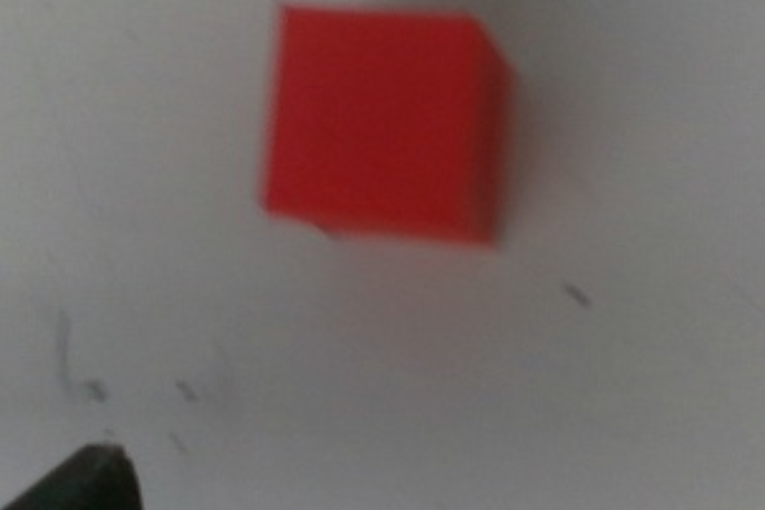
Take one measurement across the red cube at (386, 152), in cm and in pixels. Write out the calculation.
Real size ≈ 5.0 cm
Edges: (379, 230), (399, 14)
Apparent size = sqrt((399 - 379)^2 + (230 - 14)^2) = 217 px
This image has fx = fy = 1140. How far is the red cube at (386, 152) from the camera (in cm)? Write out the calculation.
Distance = focal length * real size / apparent size = 1140 * 5.0 / 217 = 26.3 cm
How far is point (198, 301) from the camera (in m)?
0.326
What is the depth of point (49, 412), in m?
0.336
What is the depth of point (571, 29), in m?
0.309
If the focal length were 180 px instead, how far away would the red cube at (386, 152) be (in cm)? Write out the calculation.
Distance = focal length * real size / apparent size = 180 * 5.0 / 217 = 4.1 cm
